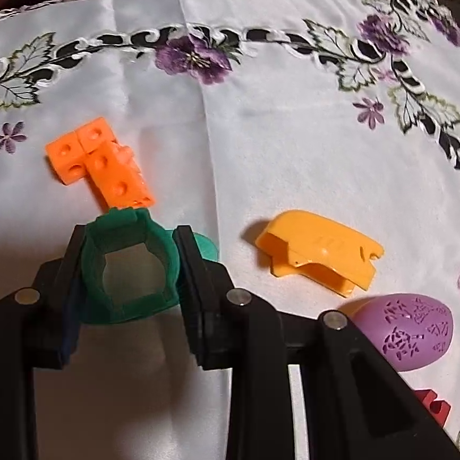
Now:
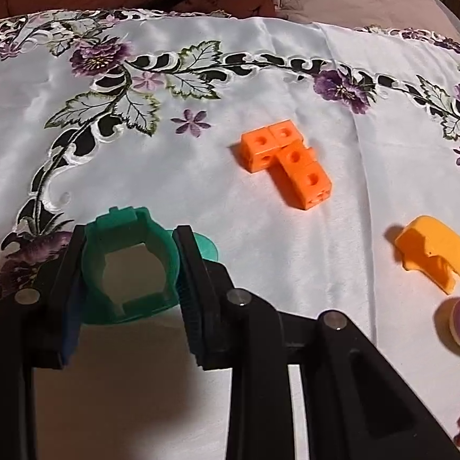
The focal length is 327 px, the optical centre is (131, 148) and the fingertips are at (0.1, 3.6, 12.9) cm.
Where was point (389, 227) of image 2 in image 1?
[251, 223]
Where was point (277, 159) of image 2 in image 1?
[86, 167]
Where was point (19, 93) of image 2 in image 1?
out of view
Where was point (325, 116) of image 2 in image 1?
[167, 95]
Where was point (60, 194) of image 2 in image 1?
out of view
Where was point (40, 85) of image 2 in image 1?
out of view
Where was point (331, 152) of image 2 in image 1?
[170, 140]
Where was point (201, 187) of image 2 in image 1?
[14, 211]
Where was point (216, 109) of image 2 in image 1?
[35, 116]
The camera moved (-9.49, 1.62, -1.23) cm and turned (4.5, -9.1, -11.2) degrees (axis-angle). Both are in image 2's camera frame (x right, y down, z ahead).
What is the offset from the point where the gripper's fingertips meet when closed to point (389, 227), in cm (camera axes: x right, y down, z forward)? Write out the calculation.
In image 1: (251, 223)
Lens distortion: too large to triangulate
Estimated depth ≈ 16.4 cm
Right of the camera ≈ 17.4 cm
Down from the camera ≈ 5.3 cm
Offset = (right, down, depth) − fingertips = (17.4, 5.3, 16.4) − (0.1, 3.6, 12.9) = (17.3, 1.7, 3.5) cm
Between the fingers? no
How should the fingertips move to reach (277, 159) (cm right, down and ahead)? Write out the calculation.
In image 1: (86, 167)
Lens distortion: too large to triangulate
Estimated depth ≈ 19.9 cm
Right of the camera ≈ 9.6 cm
Down from the camera ≈ 0.8 cm
Offset = (right, down, depth) − fingertips = (9.6, 0.8, 19.9) − (0.1, 3.6, 12.9) = (9.5, -2.8, 7.0) cm
Between the fingers? no
